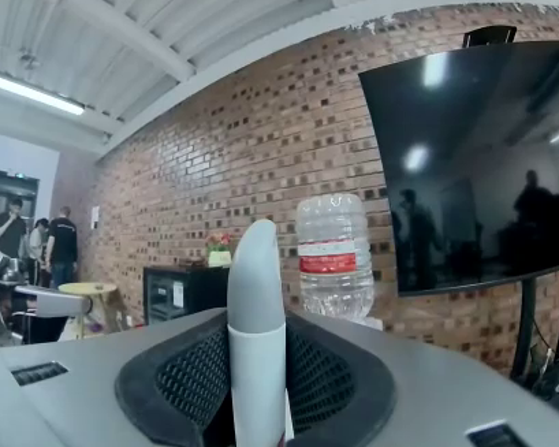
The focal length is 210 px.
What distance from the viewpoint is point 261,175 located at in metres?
1.219

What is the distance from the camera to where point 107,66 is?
1.410m

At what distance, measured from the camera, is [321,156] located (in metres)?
1.071

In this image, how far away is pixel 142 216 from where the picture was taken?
69.58 inches

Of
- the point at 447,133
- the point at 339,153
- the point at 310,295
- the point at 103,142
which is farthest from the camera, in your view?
the point at 103,142

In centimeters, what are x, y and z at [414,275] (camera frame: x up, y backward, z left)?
(-15.1, -52.7, -37.5)

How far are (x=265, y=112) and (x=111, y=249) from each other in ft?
7.773

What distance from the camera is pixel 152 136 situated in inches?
73.01

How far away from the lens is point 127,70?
1562 millimetres

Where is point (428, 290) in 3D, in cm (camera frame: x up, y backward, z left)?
(-19.3, -50.9, -41.1)

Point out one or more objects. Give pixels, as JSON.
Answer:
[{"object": "handle", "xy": [256, 345]}]

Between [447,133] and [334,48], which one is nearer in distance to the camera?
[447,133]

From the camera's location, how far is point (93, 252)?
2.346 metres

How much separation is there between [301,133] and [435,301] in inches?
43.25

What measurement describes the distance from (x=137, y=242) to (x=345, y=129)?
6.715ft

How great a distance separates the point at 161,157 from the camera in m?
1.716

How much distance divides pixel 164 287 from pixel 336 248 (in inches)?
31.98

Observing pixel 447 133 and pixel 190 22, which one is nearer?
pixel 447 133
